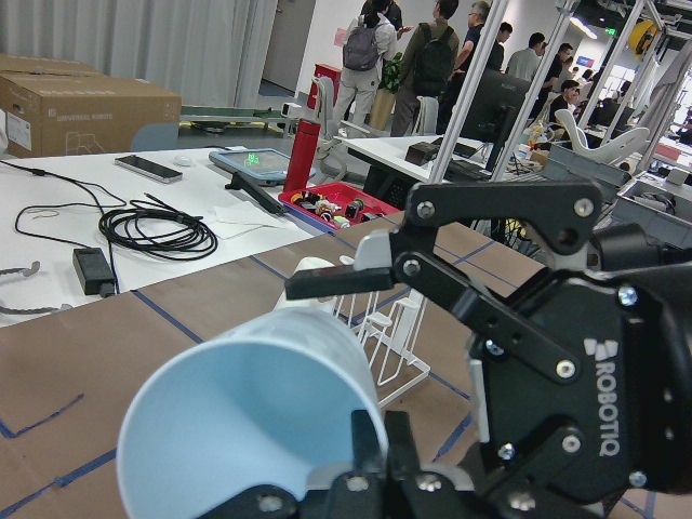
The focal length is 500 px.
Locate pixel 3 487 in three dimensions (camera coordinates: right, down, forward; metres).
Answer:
(-0.302, 0.197, 0.436)

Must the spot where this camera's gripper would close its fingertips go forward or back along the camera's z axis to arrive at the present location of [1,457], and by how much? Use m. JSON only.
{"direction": "forward", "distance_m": 0.298}

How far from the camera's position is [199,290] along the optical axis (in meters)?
0.784

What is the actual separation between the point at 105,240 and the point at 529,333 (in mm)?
972

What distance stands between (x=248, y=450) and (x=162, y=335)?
0.526m

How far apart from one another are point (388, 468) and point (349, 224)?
119.1 cm

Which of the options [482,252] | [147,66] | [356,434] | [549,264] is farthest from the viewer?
[147,66]

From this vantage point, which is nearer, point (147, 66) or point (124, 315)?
point (124, 315)

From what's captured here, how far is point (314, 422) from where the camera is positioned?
0.205 meters

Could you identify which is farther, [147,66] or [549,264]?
[147,66]

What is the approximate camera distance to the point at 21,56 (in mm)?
3047

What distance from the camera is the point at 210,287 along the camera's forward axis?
31.43 inches

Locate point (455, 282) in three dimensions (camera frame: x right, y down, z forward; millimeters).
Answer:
(34, 7, 160)

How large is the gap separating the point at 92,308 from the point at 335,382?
1.896 feet

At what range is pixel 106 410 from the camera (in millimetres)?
538

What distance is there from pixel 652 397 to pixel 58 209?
1.126 metres

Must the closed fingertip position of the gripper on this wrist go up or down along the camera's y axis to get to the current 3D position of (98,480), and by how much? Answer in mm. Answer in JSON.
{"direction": "down", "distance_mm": 147}

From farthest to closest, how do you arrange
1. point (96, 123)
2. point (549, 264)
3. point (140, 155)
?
1. point (96, 123)
2. point (140, 155)
3. point (549, 264)

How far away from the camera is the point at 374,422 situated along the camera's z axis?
0.463ft

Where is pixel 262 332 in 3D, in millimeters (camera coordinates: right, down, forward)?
(-26, 21, 150)

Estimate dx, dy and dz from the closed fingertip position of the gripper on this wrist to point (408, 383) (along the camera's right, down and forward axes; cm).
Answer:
(7.2, 11.5, 55.2)

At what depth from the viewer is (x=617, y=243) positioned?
0.748 ft

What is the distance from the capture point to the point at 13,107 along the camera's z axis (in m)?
2.578

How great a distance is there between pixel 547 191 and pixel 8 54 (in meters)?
3.769

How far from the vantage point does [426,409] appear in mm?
686

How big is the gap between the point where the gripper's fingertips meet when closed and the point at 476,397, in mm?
34

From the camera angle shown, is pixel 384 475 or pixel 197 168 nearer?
pixel 384 475
